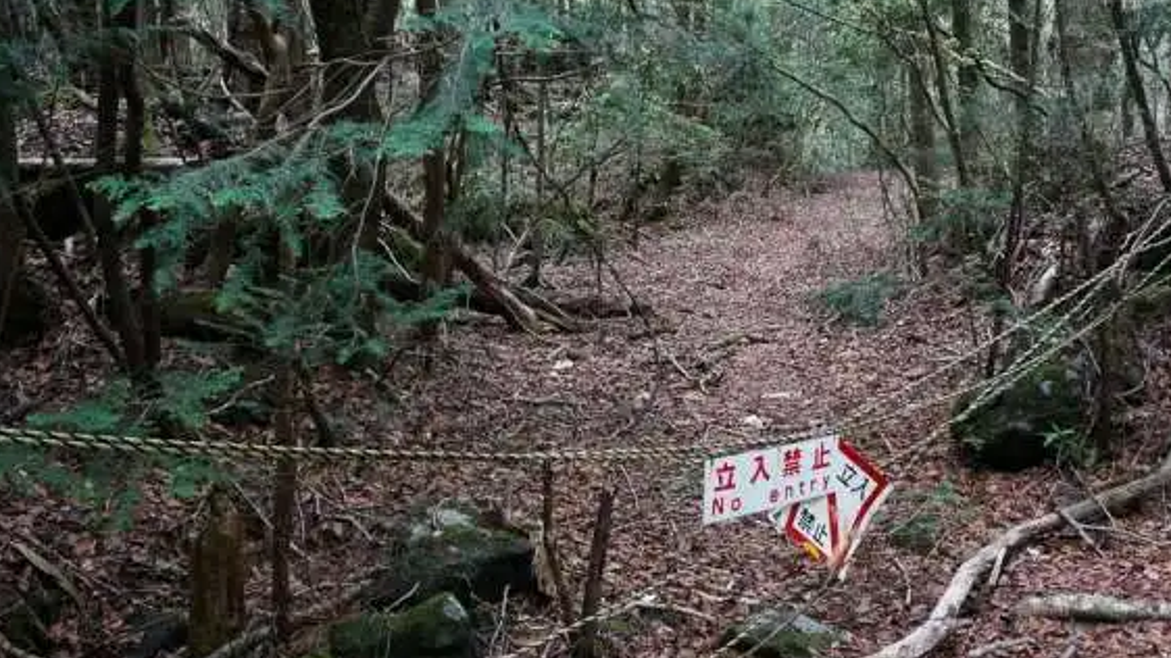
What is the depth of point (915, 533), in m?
5.418
